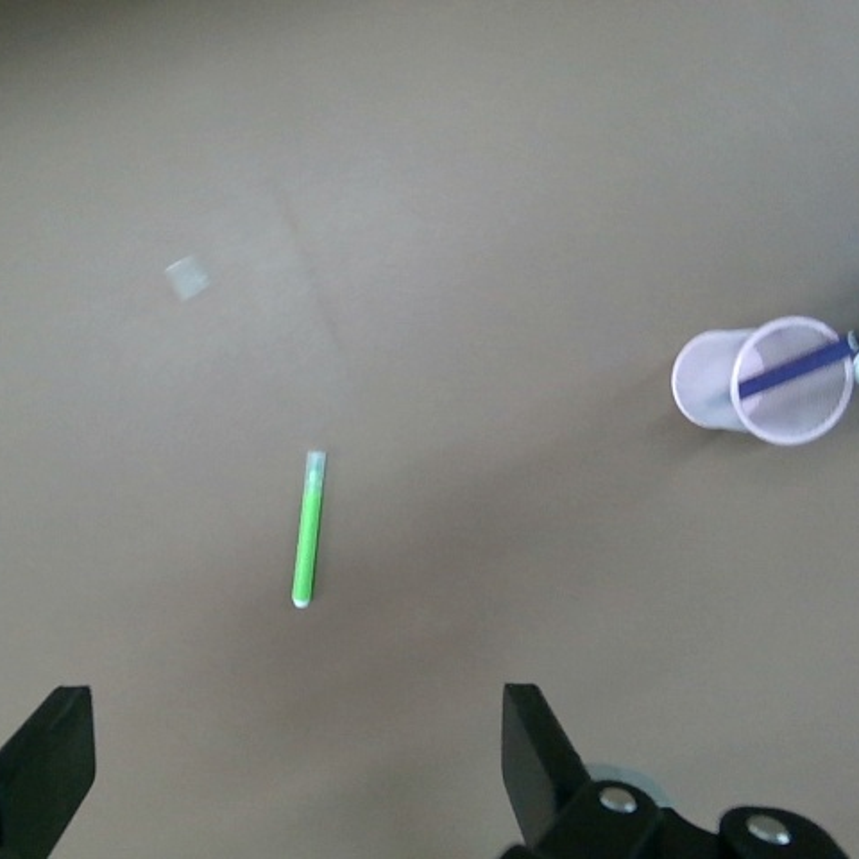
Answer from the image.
I need the distance from the fingertips to the green pen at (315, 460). [centimeters] Just the number. 41.4
